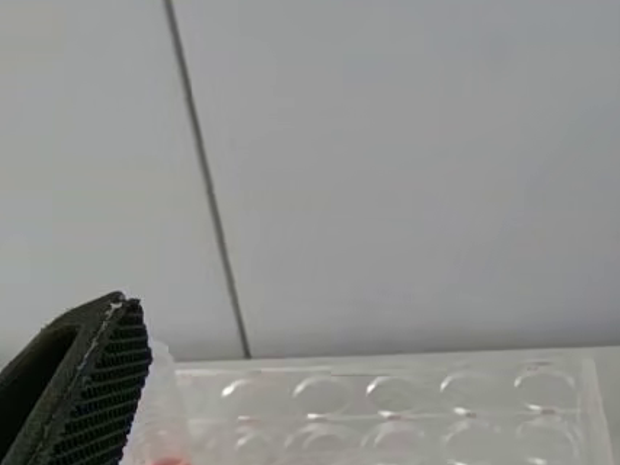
direct distance point 317,193–point 264,425 (inches): 5
point 113,441 distance from viewpoint (inches): 4
point 113,441 distance from point 222,281 (inches): 19
range to point 394,263 (inches): 23
point 516,414 depth estimate (inches): 20
point 52,382 to point 394,263 straight line (inches): 19
point 317,193 depth value (inches): 22
